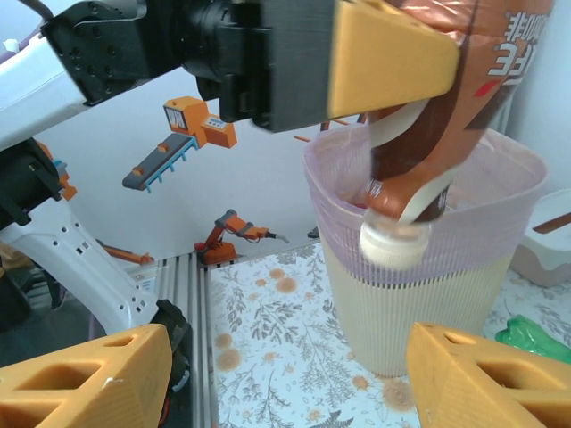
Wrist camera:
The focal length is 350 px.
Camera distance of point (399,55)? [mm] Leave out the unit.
110
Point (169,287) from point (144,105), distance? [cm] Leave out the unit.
36.5
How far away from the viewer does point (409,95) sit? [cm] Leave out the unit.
11.6
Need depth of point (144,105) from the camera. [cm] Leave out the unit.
63.4
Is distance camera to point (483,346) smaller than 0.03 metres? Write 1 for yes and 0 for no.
0
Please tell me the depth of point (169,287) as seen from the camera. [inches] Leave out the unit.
28.9
